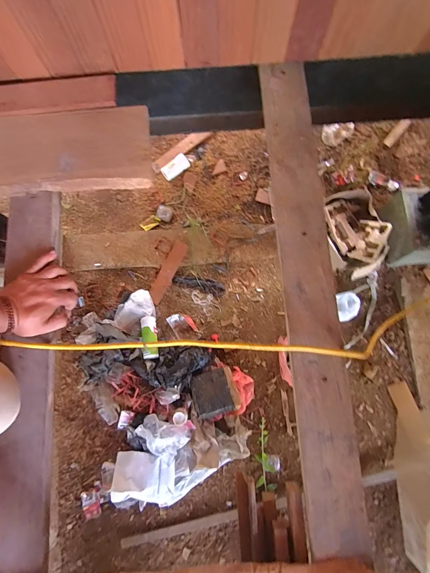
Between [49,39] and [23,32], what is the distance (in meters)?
0.04

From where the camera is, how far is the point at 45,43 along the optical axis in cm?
55.1

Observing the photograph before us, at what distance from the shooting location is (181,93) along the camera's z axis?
0.75m

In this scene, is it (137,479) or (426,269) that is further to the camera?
(426,269)

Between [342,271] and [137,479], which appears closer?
[137,479]

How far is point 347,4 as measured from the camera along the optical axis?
49.8cm

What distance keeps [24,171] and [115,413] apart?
1040mm

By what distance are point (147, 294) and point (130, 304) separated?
9.1 cm

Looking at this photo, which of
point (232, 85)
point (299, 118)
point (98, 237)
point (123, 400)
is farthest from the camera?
point (98, 237)

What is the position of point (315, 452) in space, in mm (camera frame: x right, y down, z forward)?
(160, 266, 480)

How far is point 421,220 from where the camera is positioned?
117.4 cm

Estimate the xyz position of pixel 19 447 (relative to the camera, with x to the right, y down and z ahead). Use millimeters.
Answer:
(-317, 262, 486)

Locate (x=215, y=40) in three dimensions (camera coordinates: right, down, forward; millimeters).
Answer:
(2, -450, 547)

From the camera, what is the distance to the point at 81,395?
51.67 inches

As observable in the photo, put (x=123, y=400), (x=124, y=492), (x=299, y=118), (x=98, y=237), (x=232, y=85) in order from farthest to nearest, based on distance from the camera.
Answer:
(x=98, y=237) > (x=123, y=400) > (x=124, y=492) > (x=232, y=85) > (x=299, y=118)

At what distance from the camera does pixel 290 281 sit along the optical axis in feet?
1.74

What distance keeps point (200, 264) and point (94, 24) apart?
0.98 meters

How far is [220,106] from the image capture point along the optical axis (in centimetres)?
79.3

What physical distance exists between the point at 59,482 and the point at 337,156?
192.4 cm

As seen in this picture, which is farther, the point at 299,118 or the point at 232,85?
the point at 232,85

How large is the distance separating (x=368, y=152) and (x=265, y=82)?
43.42 inches

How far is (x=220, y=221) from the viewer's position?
1458mm

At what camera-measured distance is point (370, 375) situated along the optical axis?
4.247ft
